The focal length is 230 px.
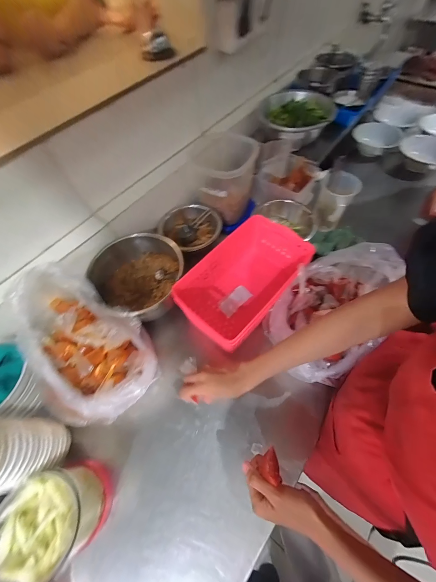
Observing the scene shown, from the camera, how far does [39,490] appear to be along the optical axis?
0.35 meters

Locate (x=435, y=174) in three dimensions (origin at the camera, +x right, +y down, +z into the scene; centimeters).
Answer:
(69.7, -37.2, 72.9)

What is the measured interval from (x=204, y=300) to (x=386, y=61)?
176.3 cm

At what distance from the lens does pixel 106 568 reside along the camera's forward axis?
37.0cm

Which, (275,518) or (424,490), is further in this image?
(275,518)

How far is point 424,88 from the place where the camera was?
1062mm

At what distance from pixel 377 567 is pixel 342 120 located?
3.317 ft

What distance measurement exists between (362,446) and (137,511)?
39.5 cm

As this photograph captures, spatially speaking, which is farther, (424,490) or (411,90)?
(411,90)

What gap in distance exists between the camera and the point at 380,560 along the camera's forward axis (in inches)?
10.44

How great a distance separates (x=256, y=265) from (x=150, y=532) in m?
0.56

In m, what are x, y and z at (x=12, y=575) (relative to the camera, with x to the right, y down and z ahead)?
(-0.268, 0.370, 0.296)

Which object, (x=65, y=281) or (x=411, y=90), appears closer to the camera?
(x=65, y=281)

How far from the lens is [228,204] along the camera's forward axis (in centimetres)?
64.6

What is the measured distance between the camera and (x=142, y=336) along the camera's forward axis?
0.46 m

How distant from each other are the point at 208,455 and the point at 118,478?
17.4cm

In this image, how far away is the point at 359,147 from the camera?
0.82 meters

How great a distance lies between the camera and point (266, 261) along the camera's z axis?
1.900 feet

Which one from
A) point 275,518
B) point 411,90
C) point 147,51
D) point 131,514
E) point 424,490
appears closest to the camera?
point 424,490

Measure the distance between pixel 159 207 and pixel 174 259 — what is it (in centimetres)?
22.6

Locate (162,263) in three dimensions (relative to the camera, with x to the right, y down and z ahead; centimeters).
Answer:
(-14.7, -7.2, 60.3)

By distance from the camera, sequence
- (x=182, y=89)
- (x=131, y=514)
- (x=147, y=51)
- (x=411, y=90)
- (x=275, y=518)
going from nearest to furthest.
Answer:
1. (x=275, y=518)
2. (x=131, y=514)
3. (x=147, y=51)
4. (x=182, y=89)
5. (x=411, y=90)

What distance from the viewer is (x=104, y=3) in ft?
2.47
